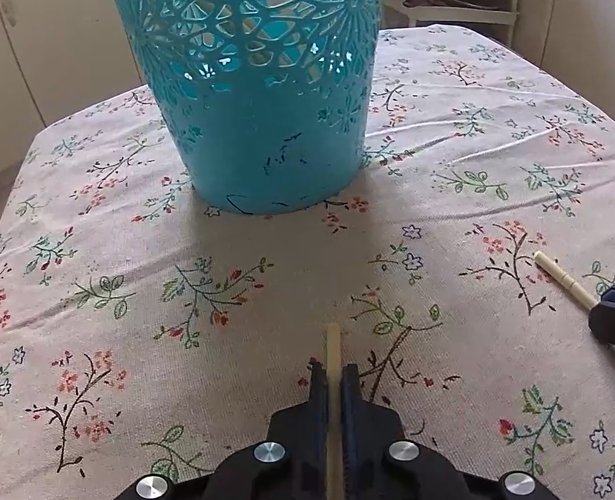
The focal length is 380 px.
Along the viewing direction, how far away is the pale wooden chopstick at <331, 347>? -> About 13.6 cm from the camera.
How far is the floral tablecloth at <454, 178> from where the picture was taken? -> Approximately 19.9 cm.
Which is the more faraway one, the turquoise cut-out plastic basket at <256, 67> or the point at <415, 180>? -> The point at <415, 180> lies farther out.
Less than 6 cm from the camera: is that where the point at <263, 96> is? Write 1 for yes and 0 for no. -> 0
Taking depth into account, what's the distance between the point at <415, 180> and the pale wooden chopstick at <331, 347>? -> Around 11.0 cm.
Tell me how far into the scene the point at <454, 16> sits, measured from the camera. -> About 82.5 cm from the camera.
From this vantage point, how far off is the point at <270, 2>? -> That's 10.7 cm.
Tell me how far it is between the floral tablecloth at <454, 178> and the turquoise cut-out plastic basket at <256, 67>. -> Just about 12.7 cm.
